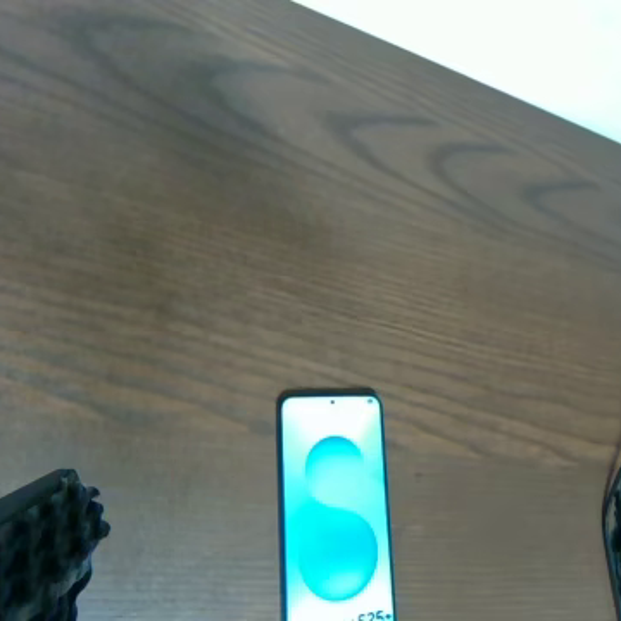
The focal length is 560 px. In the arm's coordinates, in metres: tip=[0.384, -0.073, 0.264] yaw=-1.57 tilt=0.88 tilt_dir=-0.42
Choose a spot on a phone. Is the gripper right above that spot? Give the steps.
Phone: pixel (332, 464)
Going straight down, the gripper lands at: (148, 498)
Offset right in the image ≈ 0.111 m
Offset up in the image ≈ 0.023 m
Image right, in the arm's axes = (cos(yaw), sin(yaw)) = (cos(-1.57), sin(-1.57)) = (0.001, -1.000)
Image up, in the arm's axes = (-sin(yaw), cos(yaw)) = (1.000, 0.001)
Move = offset right × image right + offset up × image up = 0.111 × (0.001, -1.000) + 0.023 × (1.000, 0.001) = (0.023, -0.111) m
Goal = tip + move = (0.384, -0.073) + (0.023, -0.111) = (0.407, -0.184) m
Distance to move = √(0.023² + (-0.111)²) = 0.113 m
Lined up (within 0.02 m)? 0.113 ≥ 0.02, so no
